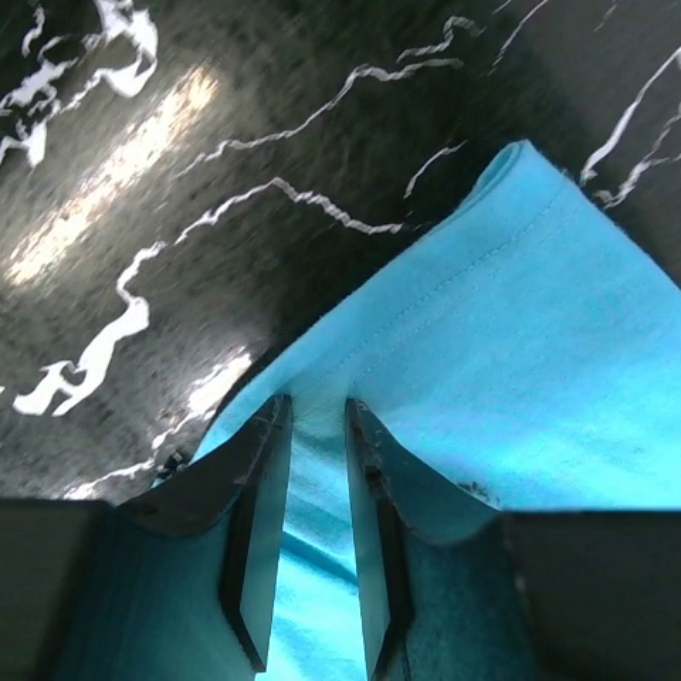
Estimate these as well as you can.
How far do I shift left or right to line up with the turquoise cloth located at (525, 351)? 2.1 inches right, approximately.
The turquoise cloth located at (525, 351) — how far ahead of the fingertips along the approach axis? Around 0.3 inches to go.
